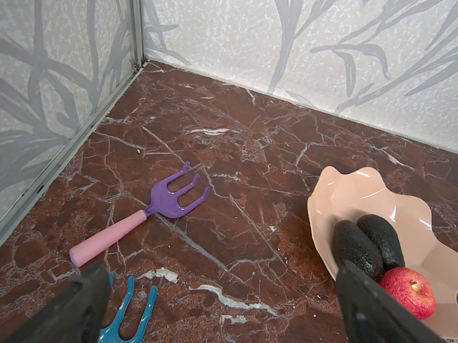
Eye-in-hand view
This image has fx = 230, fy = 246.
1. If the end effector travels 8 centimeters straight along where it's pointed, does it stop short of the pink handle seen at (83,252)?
Yes.
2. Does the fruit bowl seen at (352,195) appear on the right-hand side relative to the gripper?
Yes.
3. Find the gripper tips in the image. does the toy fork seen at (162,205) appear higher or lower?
Higher.
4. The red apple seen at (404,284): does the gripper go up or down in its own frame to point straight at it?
Down.
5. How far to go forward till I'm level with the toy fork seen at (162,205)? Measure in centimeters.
23 centimeters.
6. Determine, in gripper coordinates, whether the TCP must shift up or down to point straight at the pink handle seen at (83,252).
Down.
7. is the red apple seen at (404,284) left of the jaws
No.
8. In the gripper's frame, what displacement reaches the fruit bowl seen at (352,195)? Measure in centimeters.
Right: 25 centimeters, down: 19 centimeters, forward: 28 centimeters.
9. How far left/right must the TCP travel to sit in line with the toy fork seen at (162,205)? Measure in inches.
Left: 4 inches.
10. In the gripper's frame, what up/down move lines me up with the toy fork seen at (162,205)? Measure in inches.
Down: 6 inches.
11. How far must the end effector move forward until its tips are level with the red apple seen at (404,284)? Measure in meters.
0.13 meters.
